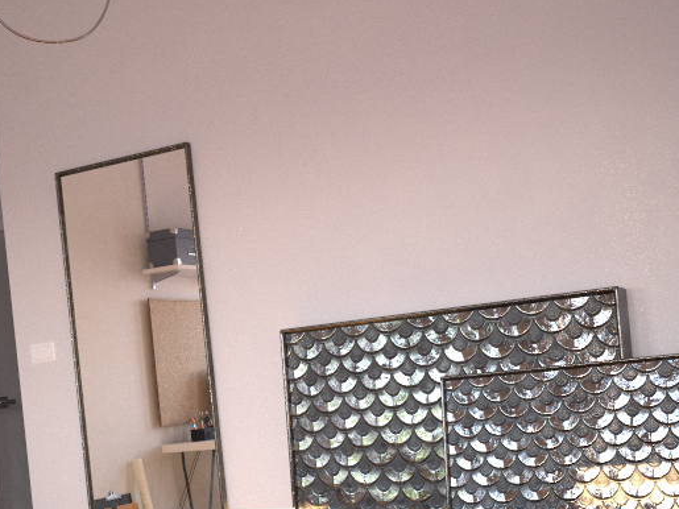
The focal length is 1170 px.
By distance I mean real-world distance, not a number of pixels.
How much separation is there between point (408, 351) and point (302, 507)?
0.70 m

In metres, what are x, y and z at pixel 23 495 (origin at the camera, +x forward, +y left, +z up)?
(6.11, 1.69, -1.28)

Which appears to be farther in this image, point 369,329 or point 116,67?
point 116,67

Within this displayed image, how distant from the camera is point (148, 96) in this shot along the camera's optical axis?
470 centimetres

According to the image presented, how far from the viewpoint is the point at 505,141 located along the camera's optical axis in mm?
3979

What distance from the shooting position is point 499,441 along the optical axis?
3.74m

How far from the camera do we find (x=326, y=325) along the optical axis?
13.7 ft

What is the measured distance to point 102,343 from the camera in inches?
188

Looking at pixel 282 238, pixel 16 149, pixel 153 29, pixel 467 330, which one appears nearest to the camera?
pixel 467 330

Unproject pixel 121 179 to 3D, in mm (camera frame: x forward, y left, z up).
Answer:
(4742, 878, 298)

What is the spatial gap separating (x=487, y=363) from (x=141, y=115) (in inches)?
70.1

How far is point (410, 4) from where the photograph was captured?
4.17 meters

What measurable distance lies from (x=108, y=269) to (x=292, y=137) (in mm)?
985

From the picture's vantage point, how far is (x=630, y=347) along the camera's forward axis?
3729mm

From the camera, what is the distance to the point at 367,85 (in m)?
4.24

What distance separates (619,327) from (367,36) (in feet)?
4.57

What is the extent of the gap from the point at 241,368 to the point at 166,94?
1125mm

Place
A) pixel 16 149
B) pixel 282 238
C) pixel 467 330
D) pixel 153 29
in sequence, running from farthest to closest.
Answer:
pixel 16 149
pixel 153 29
pixel 282 238
pixel 467 330

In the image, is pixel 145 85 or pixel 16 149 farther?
pixel 16 149

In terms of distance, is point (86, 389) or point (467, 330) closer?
point (467, 330)

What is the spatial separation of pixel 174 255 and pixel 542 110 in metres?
1.55

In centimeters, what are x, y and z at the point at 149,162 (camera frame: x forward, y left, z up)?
(468, 75, 36)

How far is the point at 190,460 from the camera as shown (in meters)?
4.53
